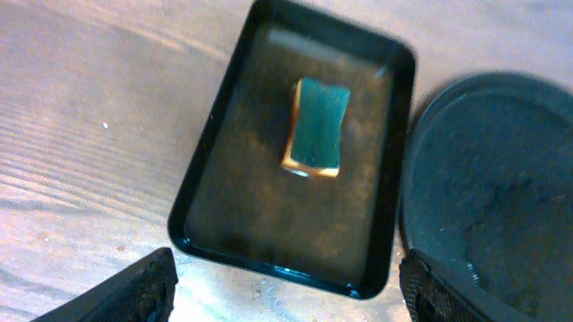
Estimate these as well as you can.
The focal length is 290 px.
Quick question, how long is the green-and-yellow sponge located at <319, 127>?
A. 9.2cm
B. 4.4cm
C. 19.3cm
A
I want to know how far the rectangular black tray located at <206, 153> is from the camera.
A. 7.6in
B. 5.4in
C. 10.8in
C
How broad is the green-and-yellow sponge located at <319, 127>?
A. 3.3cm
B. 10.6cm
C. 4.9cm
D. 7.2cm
C
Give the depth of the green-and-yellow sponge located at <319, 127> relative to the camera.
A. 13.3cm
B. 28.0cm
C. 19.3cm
B
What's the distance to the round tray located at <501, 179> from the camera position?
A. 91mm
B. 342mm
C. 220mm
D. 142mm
B
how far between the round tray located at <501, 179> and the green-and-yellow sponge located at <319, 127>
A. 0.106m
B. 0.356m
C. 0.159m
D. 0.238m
D
